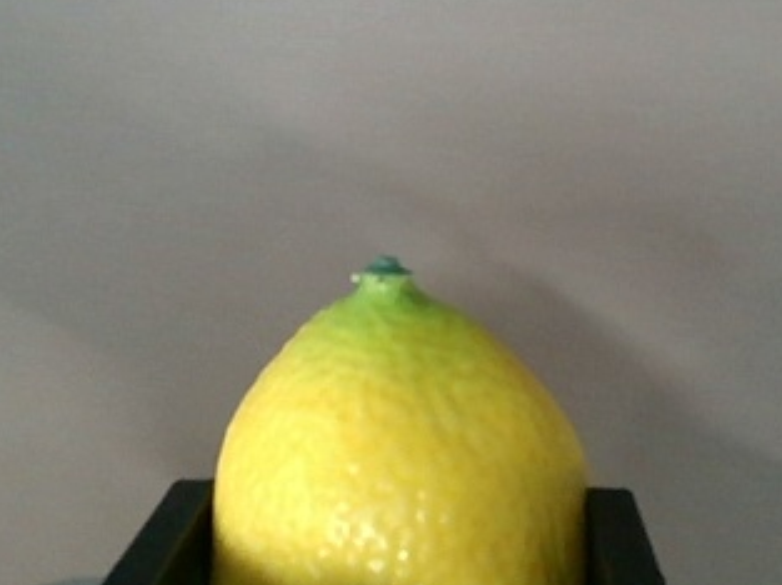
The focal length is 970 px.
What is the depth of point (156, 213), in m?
0.21
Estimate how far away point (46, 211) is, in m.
0.21
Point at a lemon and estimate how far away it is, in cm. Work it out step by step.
Position in the image: (398, 521)
Opposite edges: (213, 523), (583, 523)
Span in pixels = 583 − 213 = 370 px
True span ≈ 5.2 cm
Depth = focal length × true span / span in pixels = 970 × 5.2 / 370 = 13.6 cm
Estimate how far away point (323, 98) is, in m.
0.20
